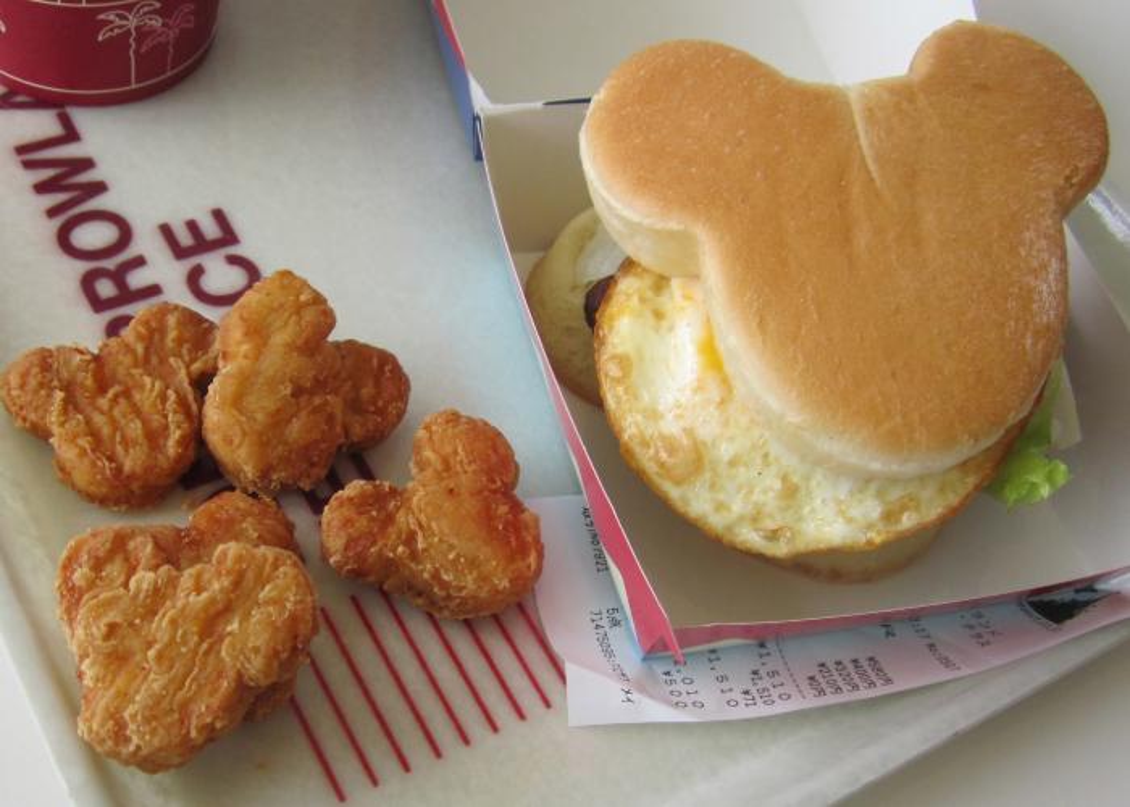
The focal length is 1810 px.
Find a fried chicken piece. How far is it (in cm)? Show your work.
Location: (184, 628)
Edges: (84, 738), (284, 515)
Apparent size = sqrt((284 - 84)**2 + (738 - 515)**2) = 300 px
Physical size ~ 6.0 cm
Depth = focal length * physical size / apparent size = 1810 * 6.0 / 300 = 36.2 cm
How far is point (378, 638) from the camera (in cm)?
40.3
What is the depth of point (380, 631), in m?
0.404
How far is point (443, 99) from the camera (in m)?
0.523
